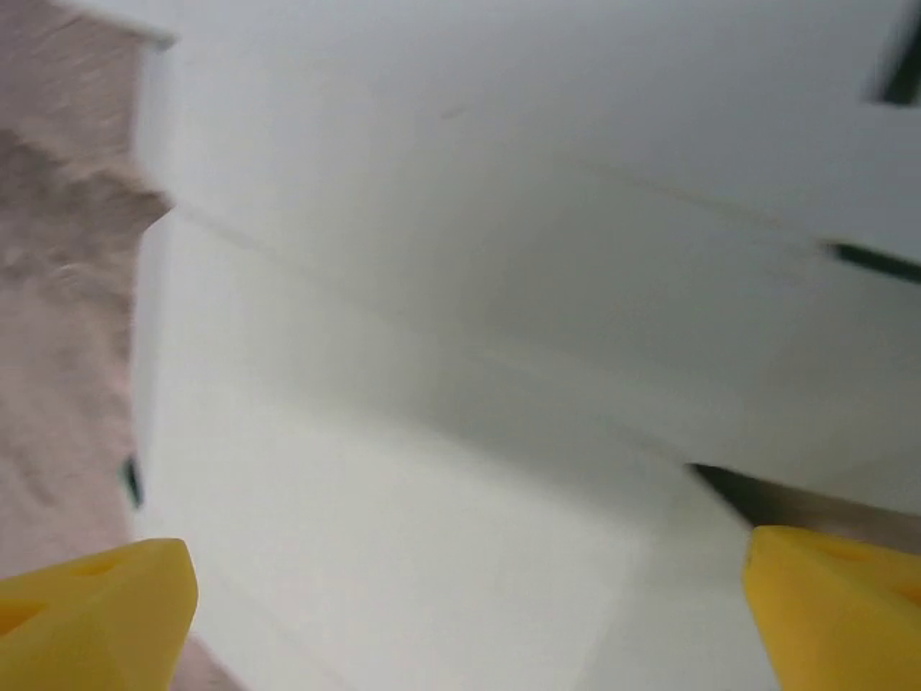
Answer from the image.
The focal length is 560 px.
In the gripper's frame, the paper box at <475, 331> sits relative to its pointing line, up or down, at 1.8 cm up.
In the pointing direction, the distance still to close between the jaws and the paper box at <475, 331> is 5.3 cm.
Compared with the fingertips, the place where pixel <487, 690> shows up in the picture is lower.
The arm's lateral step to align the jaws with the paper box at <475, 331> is 0.2 cm to the right.
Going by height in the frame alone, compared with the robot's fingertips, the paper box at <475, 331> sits higher.
